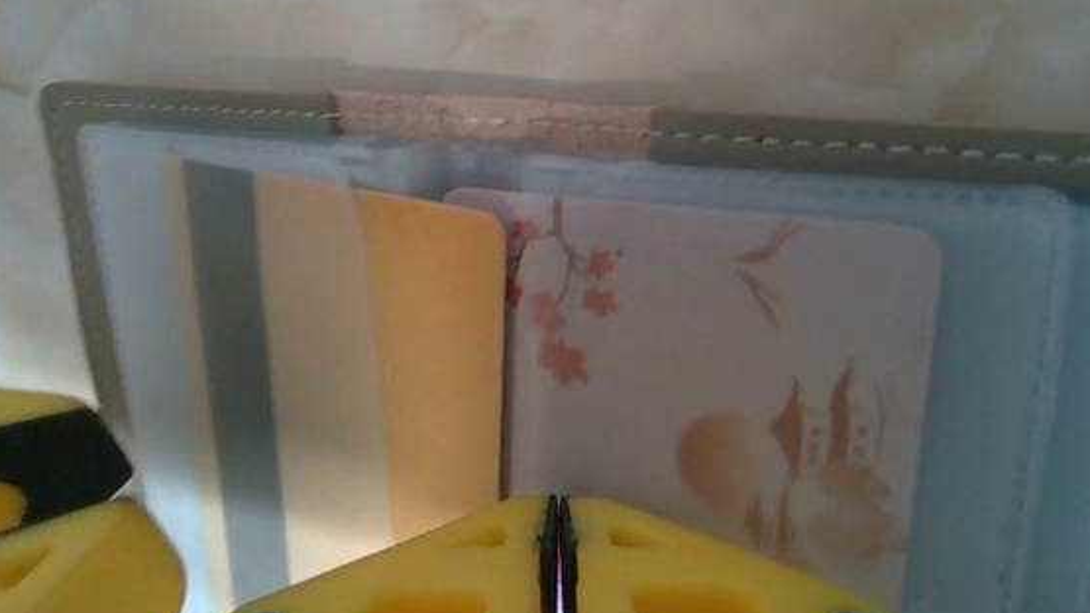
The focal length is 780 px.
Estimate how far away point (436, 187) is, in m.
0.096
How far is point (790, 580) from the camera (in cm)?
6.8
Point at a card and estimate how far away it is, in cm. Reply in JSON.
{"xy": [719, 372], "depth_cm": 8.6}
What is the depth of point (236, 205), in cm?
11.0
